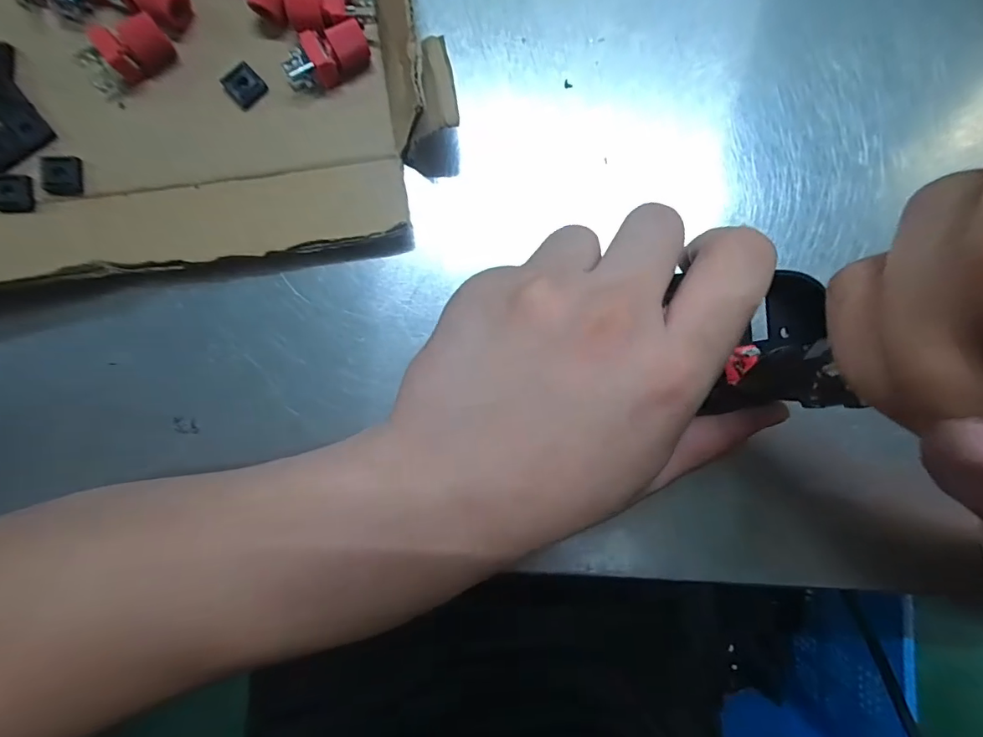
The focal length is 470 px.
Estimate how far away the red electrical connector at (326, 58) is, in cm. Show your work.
Opposite edges: (284, 70), (369, 45)
Actual span ≈ 3.5 cm
Span in the image = √((369 - 284)² + (70 - 45)²) = 89 px
Depth = focal length · actual span / span in the image = 470 · 3.5 / 89 = 18.5 cm
